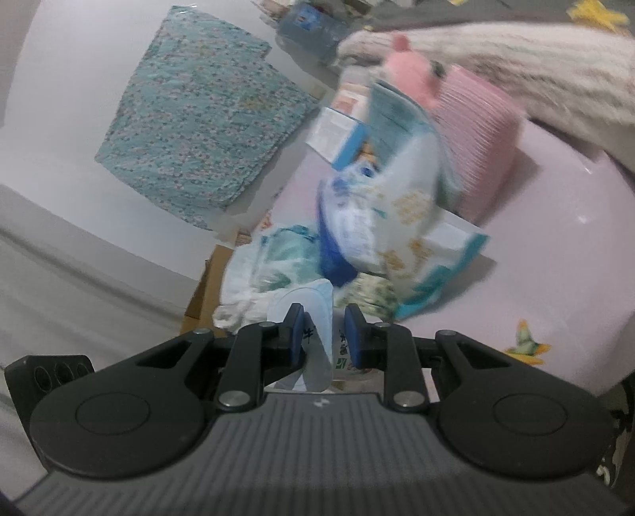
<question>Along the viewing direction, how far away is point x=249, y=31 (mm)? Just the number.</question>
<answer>1410</answer>
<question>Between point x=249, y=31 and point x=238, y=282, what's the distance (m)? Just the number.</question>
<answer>1.699</answer>
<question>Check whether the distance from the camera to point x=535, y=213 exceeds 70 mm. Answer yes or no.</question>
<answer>Yes</answer>
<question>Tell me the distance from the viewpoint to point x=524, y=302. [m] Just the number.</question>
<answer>0.154</answer>
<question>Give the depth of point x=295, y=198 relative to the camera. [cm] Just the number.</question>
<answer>63.6</answer>
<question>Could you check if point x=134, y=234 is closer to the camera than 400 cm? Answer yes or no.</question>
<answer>Yes</answer>
